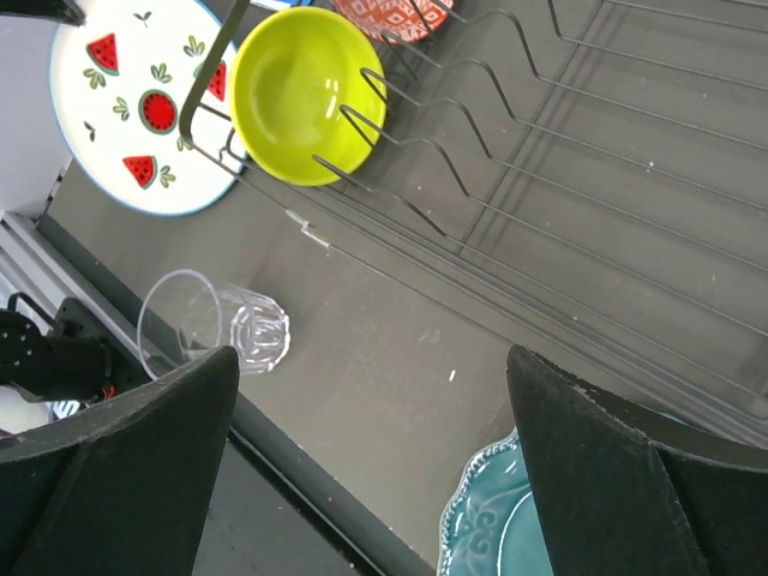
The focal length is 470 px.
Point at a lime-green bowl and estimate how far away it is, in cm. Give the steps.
Pixel: (300, 60)
Edge pixels: (231, 96), (378, 96)
Size in pixels = 378 - 231 = 147 px
True size ~ 10.3 cm
Depth = focal length * true size / size in pixels = 470 * 10.3 / 147 = 32.9 cm
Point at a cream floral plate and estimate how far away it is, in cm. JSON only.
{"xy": [124, 69], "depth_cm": 43.2}
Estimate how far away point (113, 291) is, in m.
0.517
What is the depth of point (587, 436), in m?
0.093
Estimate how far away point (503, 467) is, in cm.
28.8
